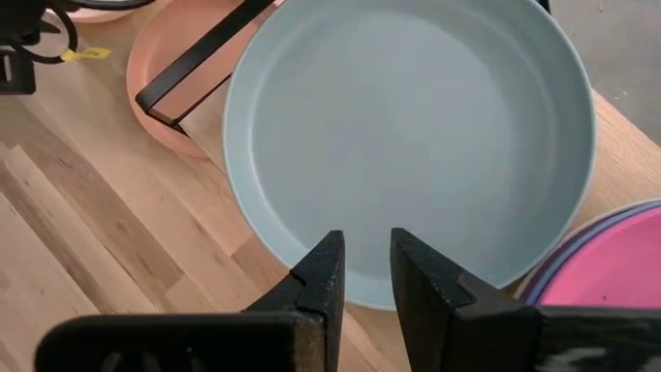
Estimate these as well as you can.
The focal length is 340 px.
[request] Give me the side offset to the pink plate near (609,277), measured from the fingertips. Report lengths in mm.
[reply] right: 119
[request] gripper pushed 17 mm where it points... still short of the pink plate near (609,277)? Answer yes or no.
[reply] Yes.
[request] Teleop check: in the wrist view, should I jog up or down to line up with the pink plate near (609,277), and how far? Report lengths in mm.
[reply] down: 40
